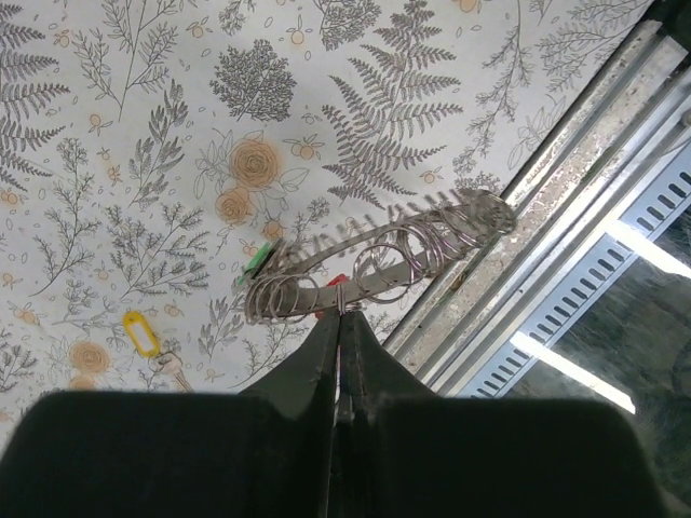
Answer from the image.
- How far away does the spot at [612, 297] sit from the point where this was shot?
- 14.7 in
- what is distance of the spot at [400, 38] to the camera
- 11.8 in
- Distance from camera to the spot at [256, 166] minus distance to the spot at [337, 338]: what is it?
- 8.8 in
- distance from camera to the spot at [407, 315]?
- 15.2 in
- 20 in — is the spot at [461, 36] closer than that to the camera?
- Yes
- Measure the straight-line distance from the spot at [400, 38] to the spot at [612, 297].
- 11.3 in
